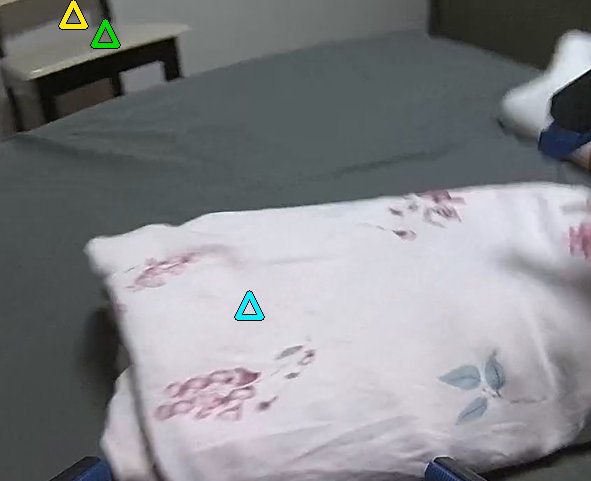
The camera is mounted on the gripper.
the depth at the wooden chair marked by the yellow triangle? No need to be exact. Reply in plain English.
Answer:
I'd estimate 141 cm.
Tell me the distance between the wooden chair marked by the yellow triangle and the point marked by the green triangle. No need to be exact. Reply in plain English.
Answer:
23 cm
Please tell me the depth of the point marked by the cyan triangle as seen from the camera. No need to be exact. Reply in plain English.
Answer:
The camera is 21 cm from the point marked by the cyan triangle.
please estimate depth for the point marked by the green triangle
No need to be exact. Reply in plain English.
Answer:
Its depth is about 130 cm.
